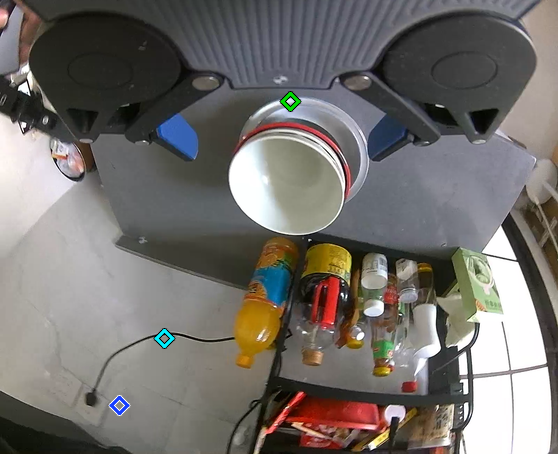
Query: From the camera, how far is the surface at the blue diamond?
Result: About 15.2 in.
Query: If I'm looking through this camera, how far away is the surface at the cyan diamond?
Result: It's roughly 21.2 in from the lens.
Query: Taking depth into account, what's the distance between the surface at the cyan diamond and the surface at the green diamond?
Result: Around 22.8 in.
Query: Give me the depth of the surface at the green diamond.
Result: It's roughly 13.2 in from the lens.
